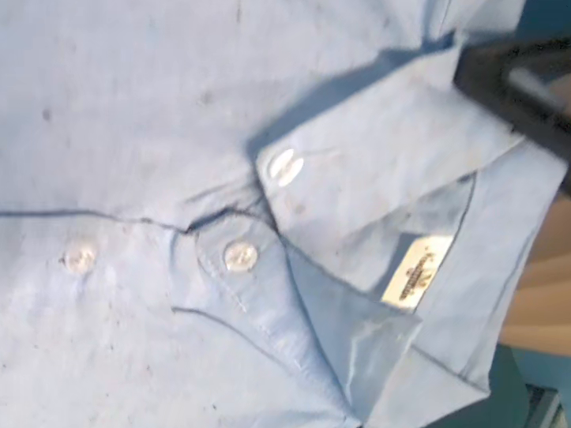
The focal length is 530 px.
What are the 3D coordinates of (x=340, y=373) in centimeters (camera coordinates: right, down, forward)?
(1.8, 5.7, 22.6)

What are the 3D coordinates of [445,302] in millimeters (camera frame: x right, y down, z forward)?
(57, 31, 243)

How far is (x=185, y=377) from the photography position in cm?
20.4

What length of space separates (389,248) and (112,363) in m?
0.11

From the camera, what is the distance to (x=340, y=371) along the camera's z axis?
8.87 inches

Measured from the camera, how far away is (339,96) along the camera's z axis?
19.3cm

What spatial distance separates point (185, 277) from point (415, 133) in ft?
0.30

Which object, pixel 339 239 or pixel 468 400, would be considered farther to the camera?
pixel 468 400

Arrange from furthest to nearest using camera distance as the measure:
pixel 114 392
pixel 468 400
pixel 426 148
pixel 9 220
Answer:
pixel 468 400
pixel 426 148
pixel 114 392
pixel 9 220

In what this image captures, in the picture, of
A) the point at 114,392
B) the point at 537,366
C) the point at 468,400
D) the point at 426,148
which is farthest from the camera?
the point at 537,366

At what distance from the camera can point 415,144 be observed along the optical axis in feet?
0.69

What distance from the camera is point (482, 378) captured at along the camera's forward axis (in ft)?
0.90

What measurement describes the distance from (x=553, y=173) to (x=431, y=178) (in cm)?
4.1

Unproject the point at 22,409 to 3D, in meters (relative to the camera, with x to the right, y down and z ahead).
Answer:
(-0.085, 0.062, 0.163)

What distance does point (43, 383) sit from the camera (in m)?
0.16

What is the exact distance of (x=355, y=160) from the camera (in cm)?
20.3

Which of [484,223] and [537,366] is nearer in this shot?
[484,223]

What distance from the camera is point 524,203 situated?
235 millimetres

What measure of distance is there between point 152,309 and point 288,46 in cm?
9.5

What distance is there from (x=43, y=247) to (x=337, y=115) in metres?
0.10

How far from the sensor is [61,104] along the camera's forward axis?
0.470ft

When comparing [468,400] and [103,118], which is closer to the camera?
[103,118]

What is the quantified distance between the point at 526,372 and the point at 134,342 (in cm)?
51.5
